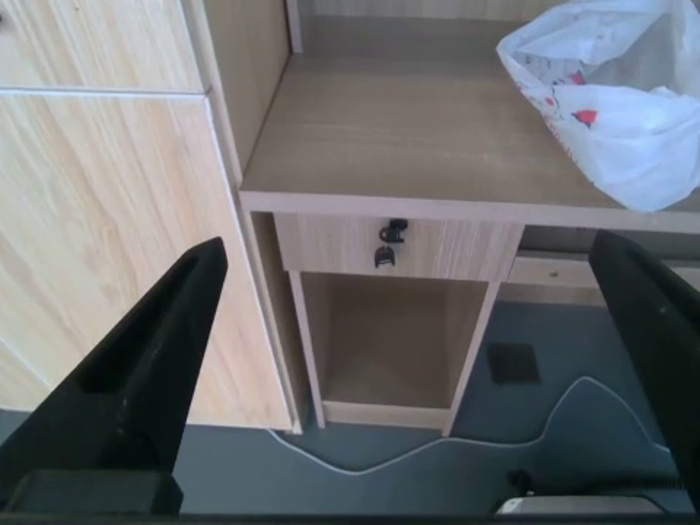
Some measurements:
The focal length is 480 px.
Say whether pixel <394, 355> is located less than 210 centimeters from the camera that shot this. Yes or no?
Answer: yes
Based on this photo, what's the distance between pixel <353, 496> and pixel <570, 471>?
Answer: 41.6 centimeters
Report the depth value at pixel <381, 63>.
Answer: 64.6 centimeters
